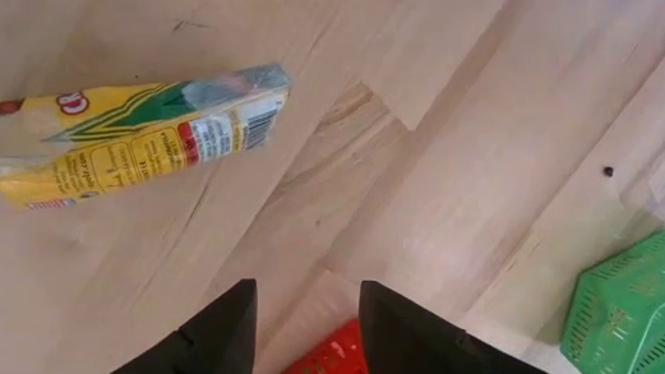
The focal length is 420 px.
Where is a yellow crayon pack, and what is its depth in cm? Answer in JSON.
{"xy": [115, 127], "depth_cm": 12.0}
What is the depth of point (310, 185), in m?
0.188
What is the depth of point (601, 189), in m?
0.296
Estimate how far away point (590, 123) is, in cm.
25.8
